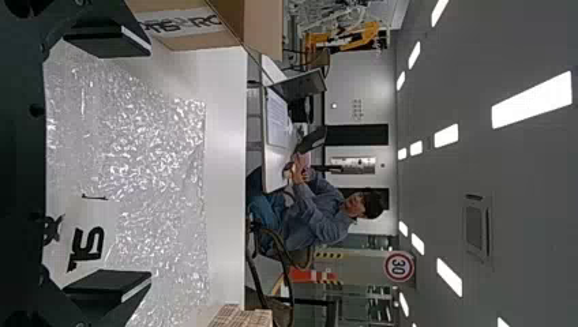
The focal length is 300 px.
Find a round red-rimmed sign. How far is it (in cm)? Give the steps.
Pixel: (398, 265)
Endpoints: (383, 267), (413, 267)
Size in pixels = 413 − 383 = 30 px
Actual size ≈ 45.6 cm
Depth = focal length × actual size ÷ size in pixels = 300 × 45.6 ÷ 30 = 456.0 cm
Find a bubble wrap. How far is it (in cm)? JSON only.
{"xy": [126, 142], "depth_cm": 25.4}
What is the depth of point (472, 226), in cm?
397.5
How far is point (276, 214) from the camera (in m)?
2.022
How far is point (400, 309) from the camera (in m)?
9.617
